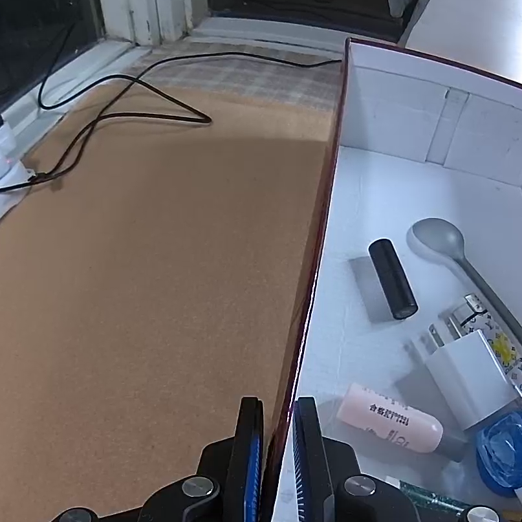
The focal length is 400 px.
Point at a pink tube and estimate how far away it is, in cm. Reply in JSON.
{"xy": [392, 420], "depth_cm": 18.7}
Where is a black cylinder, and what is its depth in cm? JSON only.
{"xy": [392, 278], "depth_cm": 24.0}
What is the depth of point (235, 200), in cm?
29.3
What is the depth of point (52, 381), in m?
0.212
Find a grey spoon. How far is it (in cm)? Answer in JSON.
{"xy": [473, 278], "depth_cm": 25.7}
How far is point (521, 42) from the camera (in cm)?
26.7
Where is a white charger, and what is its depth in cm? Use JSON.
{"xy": [470, 378], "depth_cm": 19.4}
